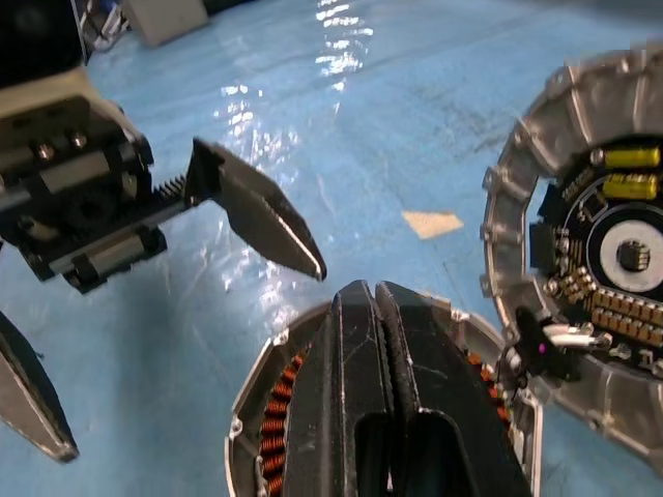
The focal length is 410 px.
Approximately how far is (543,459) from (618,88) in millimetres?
111

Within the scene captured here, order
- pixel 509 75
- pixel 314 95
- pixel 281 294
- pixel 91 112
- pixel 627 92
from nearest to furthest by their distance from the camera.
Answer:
pixel 627 92 → pixel 91 112 → pixel 281 294 → pixel 509 75 → pixel 314 95

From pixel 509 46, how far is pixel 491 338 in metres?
0.332

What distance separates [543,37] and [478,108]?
133 mm

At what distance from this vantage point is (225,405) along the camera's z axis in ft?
0.553

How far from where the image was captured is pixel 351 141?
30.3cm

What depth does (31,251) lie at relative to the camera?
13.4 centimetres

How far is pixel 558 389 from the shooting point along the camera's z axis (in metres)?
0.107

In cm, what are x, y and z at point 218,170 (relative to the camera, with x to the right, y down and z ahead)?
(-3.9, -2.8, 14.7)

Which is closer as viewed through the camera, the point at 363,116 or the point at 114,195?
the point at 114,195

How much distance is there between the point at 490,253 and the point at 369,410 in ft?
0.283

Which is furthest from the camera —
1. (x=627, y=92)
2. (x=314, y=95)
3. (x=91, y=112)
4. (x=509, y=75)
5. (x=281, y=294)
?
(x=314, y=95)

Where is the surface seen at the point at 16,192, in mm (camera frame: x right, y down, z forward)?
(-98, -18, 126)

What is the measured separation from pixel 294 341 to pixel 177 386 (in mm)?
70

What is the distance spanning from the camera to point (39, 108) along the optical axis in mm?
137

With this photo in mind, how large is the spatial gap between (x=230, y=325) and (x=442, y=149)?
175 millimetres

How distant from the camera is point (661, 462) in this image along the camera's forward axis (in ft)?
0.271

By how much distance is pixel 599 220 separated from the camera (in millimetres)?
97

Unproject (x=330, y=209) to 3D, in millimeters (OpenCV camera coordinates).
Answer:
(3, -24, 248)

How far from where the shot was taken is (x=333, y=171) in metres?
0.279

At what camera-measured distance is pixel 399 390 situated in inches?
2.47

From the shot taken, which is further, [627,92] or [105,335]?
[105,335]

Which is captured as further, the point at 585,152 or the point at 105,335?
the point at 105,335
